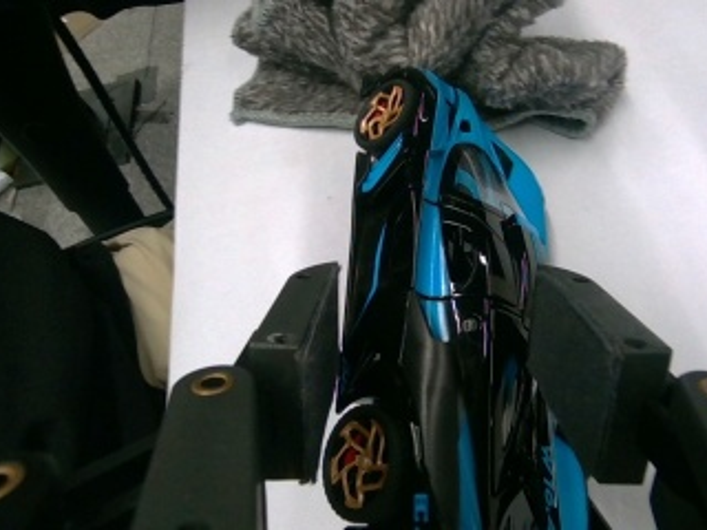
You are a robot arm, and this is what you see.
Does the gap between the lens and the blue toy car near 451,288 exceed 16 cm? no
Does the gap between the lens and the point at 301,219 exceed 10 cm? yes
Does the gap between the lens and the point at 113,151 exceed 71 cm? yes
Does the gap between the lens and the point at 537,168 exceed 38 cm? no
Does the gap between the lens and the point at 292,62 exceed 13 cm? yes
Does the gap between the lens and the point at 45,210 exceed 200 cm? no
